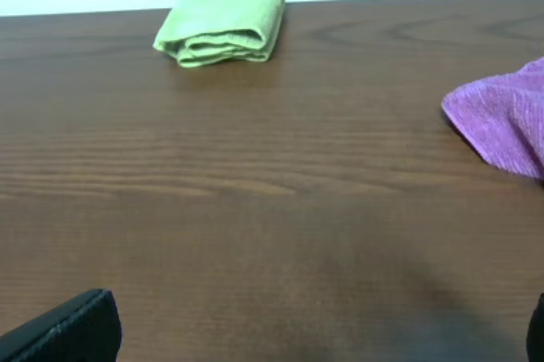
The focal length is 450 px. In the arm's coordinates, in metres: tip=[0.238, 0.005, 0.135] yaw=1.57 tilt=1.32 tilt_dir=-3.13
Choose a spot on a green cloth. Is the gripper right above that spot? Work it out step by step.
Green cloth: at (220, 28)
Spot straight below the gripper: below the image
Error right in the image ≈ -0.107 m
Error up in the image ≈ 0.376 m
Image right, in the arm's axes = (cos(yaw), sin(yaw)) = (cos(1.57), sin(1.57)) = (0.001, 1.000)
Image up, in the arm's axes = (-sin(yaw), cos(yaw)) = (-1.000, 0.001)
Move = error right × image right + error up × image up = -0.107 × (0.001, 1.000) + 0.376 × (-1.000, 0.001) = (-0.376, -0.107) m
New position = tip + move = (0.238, 0.005) + (-0.376, -0.107) = (-0.138, -0.102) m
Distance to move = √((-0.376)² + (-0.107)²) = 0.391 m
Lined up (within 0.02 m)? 0.391 ≥ 0.02, so no
